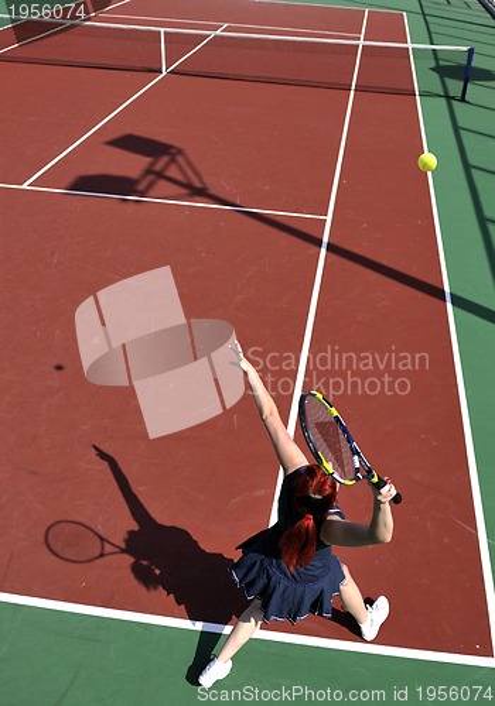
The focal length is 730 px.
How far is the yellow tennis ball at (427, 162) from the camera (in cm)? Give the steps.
Edges: (427, 152), (427, 172)
True span ≈ 30.0 cm
Span in the image = 172 − 152 = 20 px
Distance from the camera = focal length × true span / span in the image = 730 × 30.0 / 20 = 1095.0 cm
